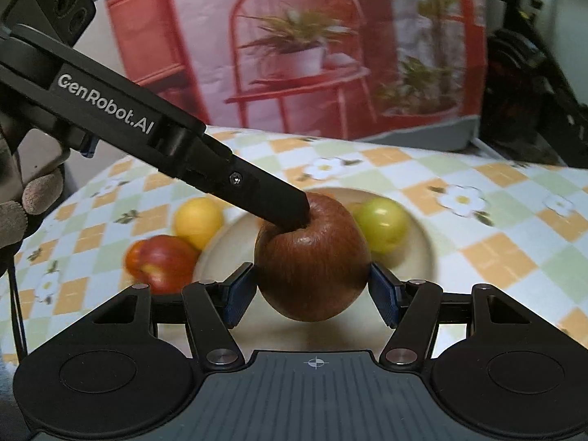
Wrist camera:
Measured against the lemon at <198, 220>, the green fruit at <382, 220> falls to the right in the image.
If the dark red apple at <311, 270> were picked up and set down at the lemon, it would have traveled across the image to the left.
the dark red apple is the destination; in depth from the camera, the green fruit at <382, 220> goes closer
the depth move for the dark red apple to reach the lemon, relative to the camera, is farther
